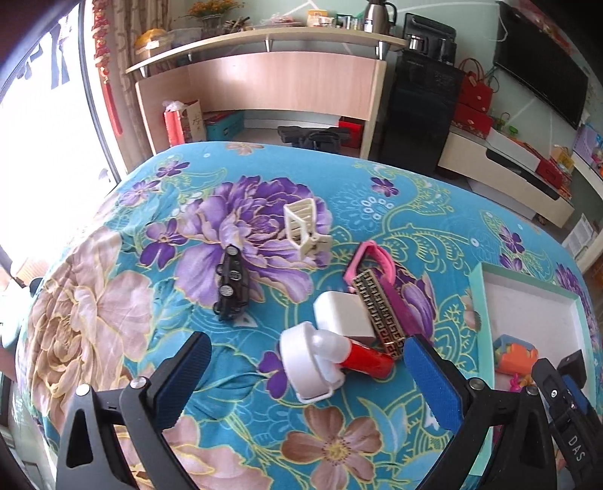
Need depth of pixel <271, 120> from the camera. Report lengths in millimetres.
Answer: Looks like 1375 millimetres.
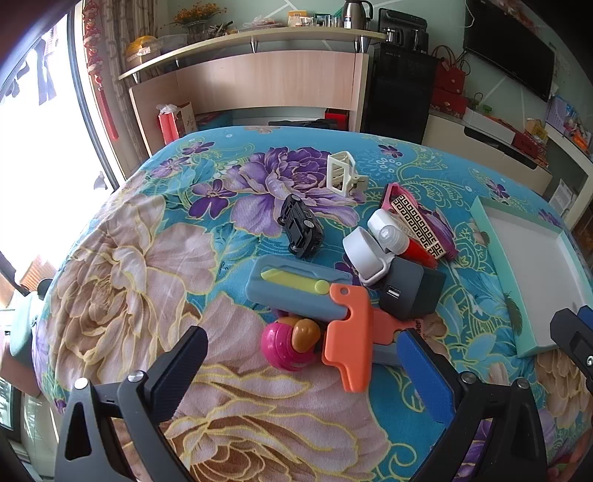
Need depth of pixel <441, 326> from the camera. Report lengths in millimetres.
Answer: Looks like 168 millimetres.
